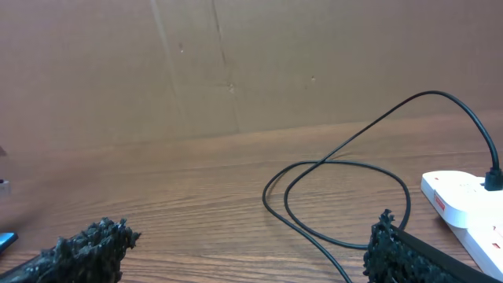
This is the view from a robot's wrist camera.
fingertips to the white plug at <468, 205> along approach axis (cm): 13.1
the white plug at <468, 205> horizontal side vs hand: right
